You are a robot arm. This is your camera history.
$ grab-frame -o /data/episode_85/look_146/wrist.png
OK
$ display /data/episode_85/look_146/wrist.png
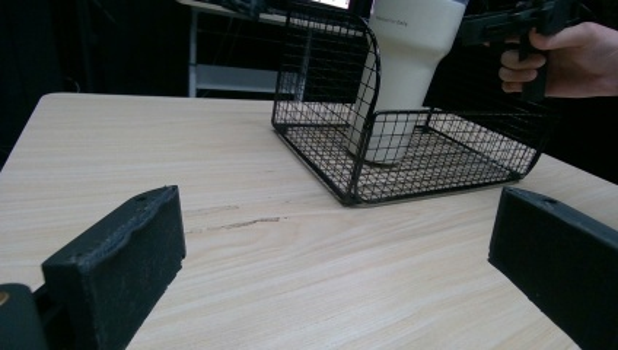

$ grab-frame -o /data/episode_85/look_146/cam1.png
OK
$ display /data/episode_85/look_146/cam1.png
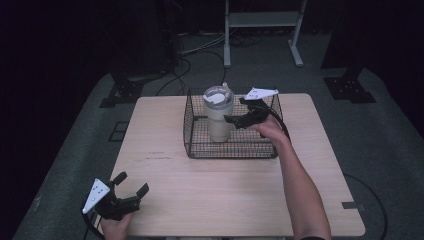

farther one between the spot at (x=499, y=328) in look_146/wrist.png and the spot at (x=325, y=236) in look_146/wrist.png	The spot at (x=325, y=236) in look_146/wrist.png
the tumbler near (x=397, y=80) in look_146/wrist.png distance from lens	364 mm
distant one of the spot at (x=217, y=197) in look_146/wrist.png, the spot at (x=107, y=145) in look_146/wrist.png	The spot at (x=107, y=145) in look_146/wrist.png
